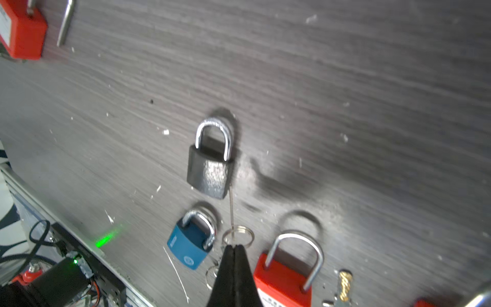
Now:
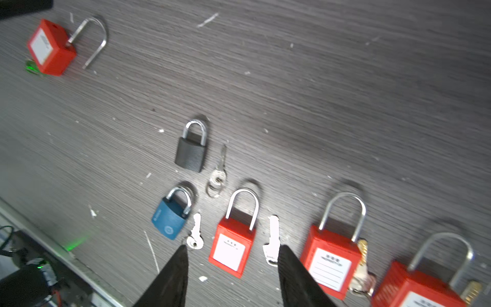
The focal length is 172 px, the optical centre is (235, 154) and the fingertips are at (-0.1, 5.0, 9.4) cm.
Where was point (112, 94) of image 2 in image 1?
[98, 80]
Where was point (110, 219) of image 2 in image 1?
[127, 227]
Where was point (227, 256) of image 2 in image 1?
out of view
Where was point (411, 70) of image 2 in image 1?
out of view
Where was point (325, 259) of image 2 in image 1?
out of view
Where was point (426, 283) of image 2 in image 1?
out of view
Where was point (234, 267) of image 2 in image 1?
out of view
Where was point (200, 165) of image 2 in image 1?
[224, 189]
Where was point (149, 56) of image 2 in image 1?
[133, 13]
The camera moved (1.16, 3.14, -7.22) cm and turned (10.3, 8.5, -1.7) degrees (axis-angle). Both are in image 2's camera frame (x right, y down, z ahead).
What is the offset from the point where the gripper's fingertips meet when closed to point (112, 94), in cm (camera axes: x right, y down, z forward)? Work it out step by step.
Match in image 1: (98, 80)
Lens distortion: small
With the camera's turn undone = (98, 80) rotated by (-10.3, -8.5, 1.7) degrees = (64, 102)
Disparity in x = 64 − 112 = -48 px
Pixels from centre = 64 − 235 = -171 px
Depth = (focal length × move right − pixels from centre × move ahead) ÷ disparity = (172 × 1.16 − (-171) × (-7.22)) ÷ (-48) = (199.52 − 1234.62) ÷ (-48) = -1035.1 ÷ (-48) = 21.6 cm
Right of the camera ≈ -15.4 cm
Down from the camera ≈ -7.1 cm
Offset = (right, down, depth) − fingertips = (-15.4, -7.1, 21.6) − (-0.1, 5.0, 9.4) = (-15.3, -12.1, 12.2) cm
Between the fingers? no
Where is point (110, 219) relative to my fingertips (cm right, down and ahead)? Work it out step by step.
Match in image 1: (127, 227)
Lens distortion: small
With the camera's turn undone = (127, 227) rotated by (-10.3, -8.5, 1.7) degrees = (69, 275)
Disparity in y = 275 − 219 = 56 px
Pixels from centre = 275 − 154 = 121 px
Depth = (focal length × move down − pixels from centre × move ahead) ÷ disparity = (172 × 3.14 − 121 × (-7.22)) ÷ 56 = (540.08 − (-873.62)) ÷ 56 = 1413.7 ÷ 56 = 25.2 cm
Right of the camera ≈ -18.3 cm
Down from the camera ≈ 8.8 cm
Offset = (right, down, depth) − fingertips = (-18.3, 8.8, 25.2) − (-0.1, 5.0, 9.4) = (-18.2, 3.8, 15.8) cm
Between the fingers? no
